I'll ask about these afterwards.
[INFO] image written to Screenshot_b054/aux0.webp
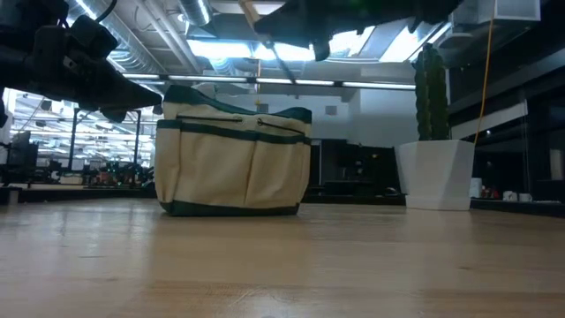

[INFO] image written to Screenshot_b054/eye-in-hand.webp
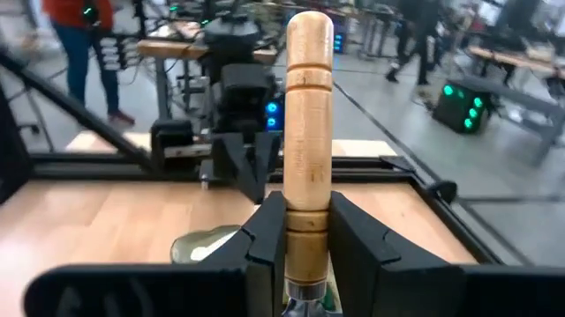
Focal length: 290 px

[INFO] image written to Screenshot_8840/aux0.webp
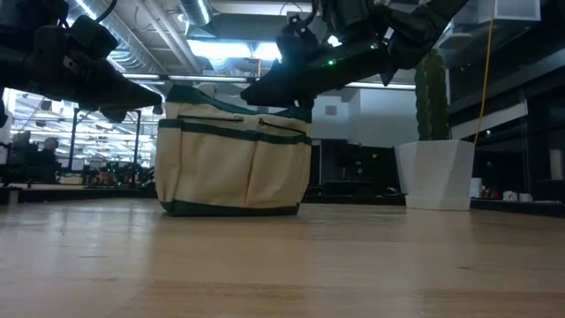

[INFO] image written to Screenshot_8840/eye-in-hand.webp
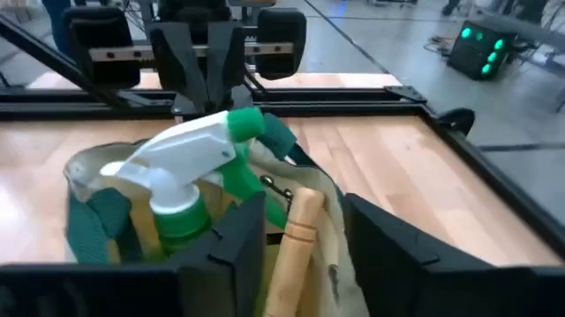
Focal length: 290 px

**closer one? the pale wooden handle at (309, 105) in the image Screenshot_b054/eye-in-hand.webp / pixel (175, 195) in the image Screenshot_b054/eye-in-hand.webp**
Looks like the pale wooden handle at (309, 105) in the image Screenshot_b054/eye-in-hand.webp.

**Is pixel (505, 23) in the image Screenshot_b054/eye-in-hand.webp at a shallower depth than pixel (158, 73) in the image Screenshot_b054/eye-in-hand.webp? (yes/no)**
no

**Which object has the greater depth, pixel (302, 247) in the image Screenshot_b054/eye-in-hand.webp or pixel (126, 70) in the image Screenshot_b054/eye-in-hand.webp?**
Pixel (126, 70) in the image Screenshot_b054/eye-in-hand.webp is further away.

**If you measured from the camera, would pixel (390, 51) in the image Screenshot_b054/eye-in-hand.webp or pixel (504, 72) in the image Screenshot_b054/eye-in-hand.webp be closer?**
The closer one is pixel (504, 72) in the image Screenshot_b054/eye-in-hand.webp.

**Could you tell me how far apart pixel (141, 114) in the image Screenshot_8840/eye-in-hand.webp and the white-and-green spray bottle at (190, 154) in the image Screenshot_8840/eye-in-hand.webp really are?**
0.36 meters

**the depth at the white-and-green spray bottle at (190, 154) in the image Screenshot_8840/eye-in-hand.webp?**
The camera is 0.14 meters from the white-and-green spray bottle at (190, 154) in the image Screenshot_8840/eye-in-hand.webp.

